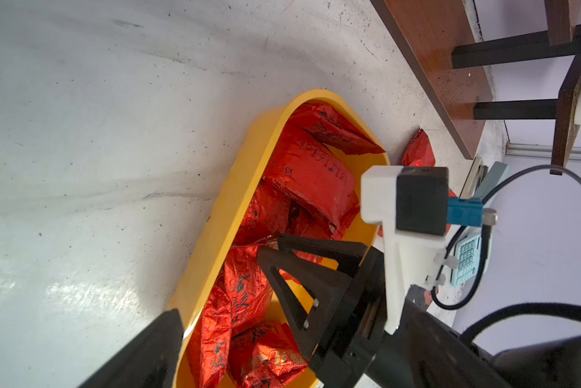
Operator: How far off is the red bag at (267, 362) from the hand's fingertips?
Robot: 16.0 centimetres
